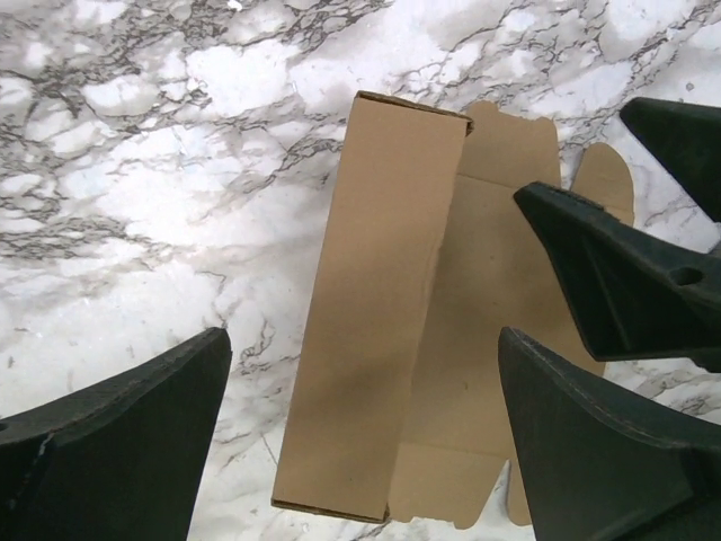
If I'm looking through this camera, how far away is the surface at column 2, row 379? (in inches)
The camera is 11.2 inches from the surface at column 2, row 379.
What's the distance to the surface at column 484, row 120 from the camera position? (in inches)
Close to 11.9 inches.
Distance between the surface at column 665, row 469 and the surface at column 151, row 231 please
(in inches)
I get 11.1 inches.
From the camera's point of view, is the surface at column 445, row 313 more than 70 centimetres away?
Nope
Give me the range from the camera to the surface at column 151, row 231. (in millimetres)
Around 288 millimetres.
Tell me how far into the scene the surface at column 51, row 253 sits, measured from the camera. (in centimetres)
About 28.4 centimetres from the camera.
